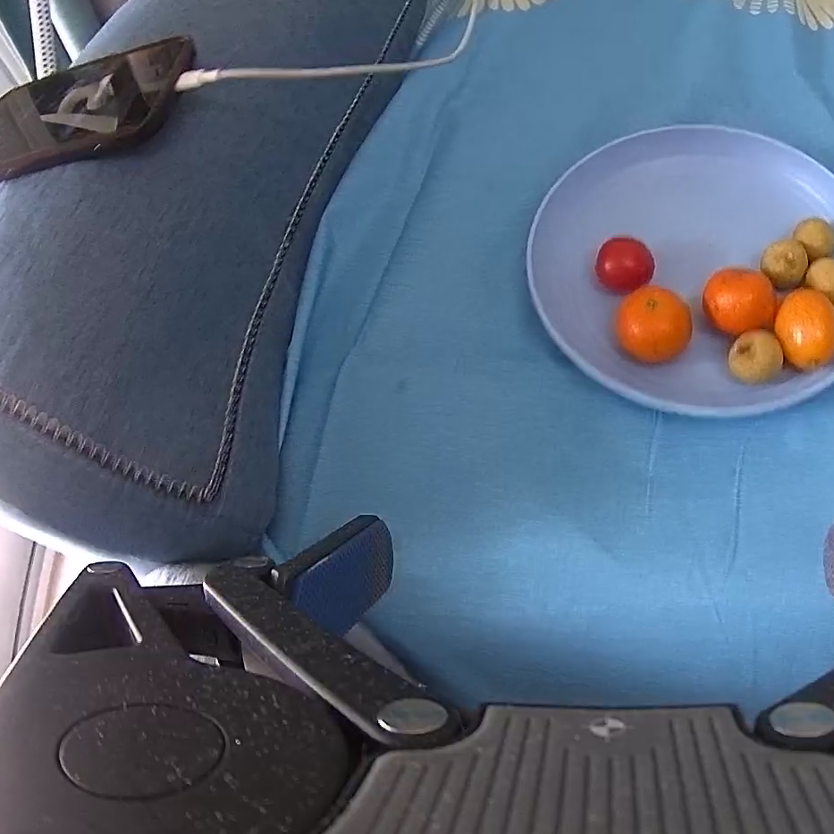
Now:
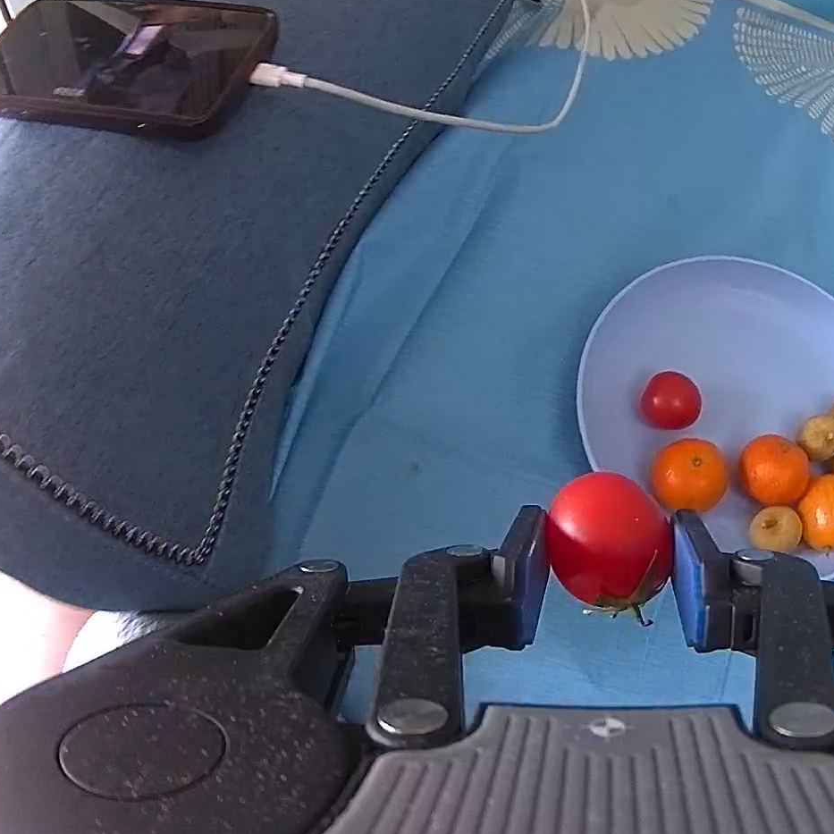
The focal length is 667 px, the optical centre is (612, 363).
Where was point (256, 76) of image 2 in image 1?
[181, 82]
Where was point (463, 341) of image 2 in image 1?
[429, 268]
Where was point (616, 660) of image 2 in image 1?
[619, 517]
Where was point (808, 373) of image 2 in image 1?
[762, 211]
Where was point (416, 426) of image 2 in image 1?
[397, 350]
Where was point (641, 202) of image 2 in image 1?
[572, 112]
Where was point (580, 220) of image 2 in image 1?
[518, 142]
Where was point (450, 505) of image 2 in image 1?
[438, 409]
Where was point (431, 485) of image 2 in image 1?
[418, 396]
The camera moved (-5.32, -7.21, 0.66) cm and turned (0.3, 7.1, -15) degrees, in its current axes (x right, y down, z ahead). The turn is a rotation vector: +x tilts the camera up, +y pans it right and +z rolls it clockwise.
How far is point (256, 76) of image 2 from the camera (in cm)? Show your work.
Match in image 1: (181, 82)
Lens distortion: too large to triangulate
Depth ≈ 21.7 cm
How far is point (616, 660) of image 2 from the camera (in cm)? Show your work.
Match in image 1: (619, 517)
Lens distortion: too large to triangulate
Depth ≈ 28.8 cm
